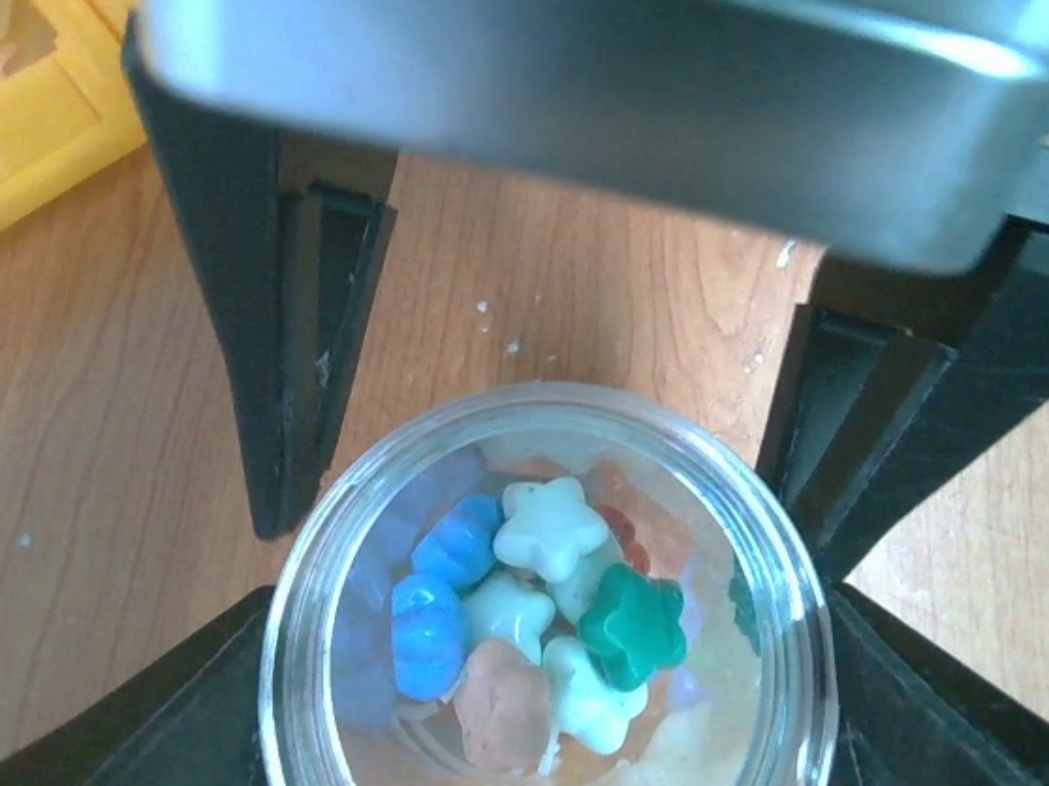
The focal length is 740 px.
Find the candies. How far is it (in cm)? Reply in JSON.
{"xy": [508, 613], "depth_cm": 14.7}
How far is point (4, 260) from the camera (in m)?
0.221
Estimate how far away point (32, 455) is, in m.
0.206
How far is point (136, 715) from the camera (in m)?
0.062
